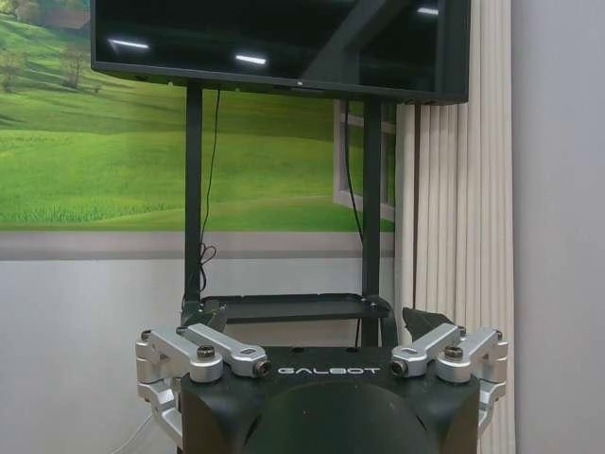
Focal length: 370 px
Could you estimate how far the surface at (87, 270) is from the camera?

~108.8cm

How far back from the lens is the surface at (388, 147)?

~121.7cm

The surface at (87, 270) is how far from the surface at (109, 162)?

~32.8cm

Depth reading at the surface at (113, 440)?

~111.4cm

How far into the scene is the surface at (123, 84), counting from the camera?

~108.0cm

Please determine how far apart the surface at (388, 147) and the surface at (113, 440) are.

~125.3cm

Quick one: depth of the surface at (109, 162)?

~108.8cm

Find the depth of the surface at (406, 300).

~111.0cm

